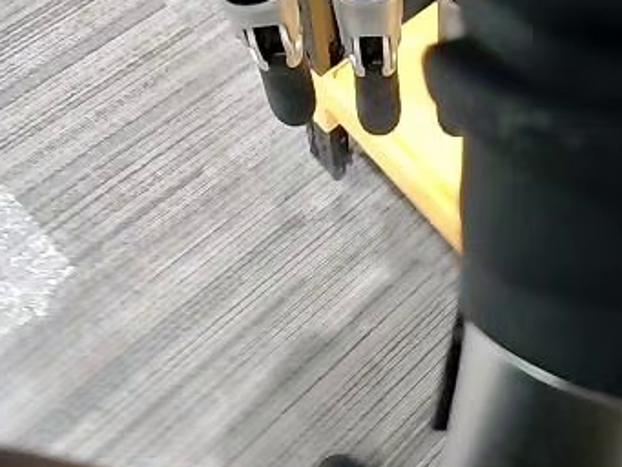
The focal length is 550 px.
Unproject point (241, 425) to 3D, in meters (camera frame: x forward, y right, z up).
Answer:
(0.610, -0.068, -0.199)

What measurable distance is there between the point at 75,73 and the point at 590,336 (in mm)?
809

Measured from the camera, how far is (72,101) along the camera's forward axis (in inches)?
30.39

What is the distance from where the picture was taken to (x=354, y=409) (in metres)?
0.595

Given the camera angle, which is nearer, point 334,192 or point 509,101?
point 509,101

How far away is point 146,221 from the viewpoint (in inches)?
27.69

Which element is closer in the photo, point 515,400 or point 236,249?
point 515,400

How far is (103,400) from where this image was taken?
641 millimetres

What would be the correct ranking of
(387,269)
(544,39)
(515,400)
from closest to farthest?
1. (544,39)
2. (515,400)
3. (387,269)

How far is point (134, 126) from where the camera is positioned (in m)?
0.749

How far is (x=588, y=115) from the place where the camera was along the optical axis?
0.215 feet

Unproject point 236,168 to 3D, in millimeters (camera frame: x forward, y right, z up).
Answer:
(710, -88, 81)

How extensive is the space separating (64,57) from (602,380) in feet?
2.728

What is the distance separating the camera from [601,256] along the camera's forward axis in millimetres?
77

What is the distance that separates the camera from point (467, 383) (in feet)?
0.372

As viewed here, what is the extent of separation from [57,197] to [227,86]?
0.237 metres

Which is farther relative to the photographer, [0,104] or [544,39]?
[0,104]

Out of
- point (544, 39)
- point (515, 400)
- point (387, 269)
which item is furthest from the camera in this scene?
point (387, 269)

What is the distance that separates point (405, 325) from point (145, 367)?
0.280 meters

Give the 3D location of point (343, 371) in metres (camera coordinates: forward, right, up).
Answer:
(0.609, 0.037, -0.148)

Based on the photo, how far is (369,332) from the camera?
616mm

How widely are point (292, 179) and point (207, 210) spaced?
4.17 inches

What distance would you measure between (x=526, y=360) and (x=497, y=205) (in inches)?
1.33
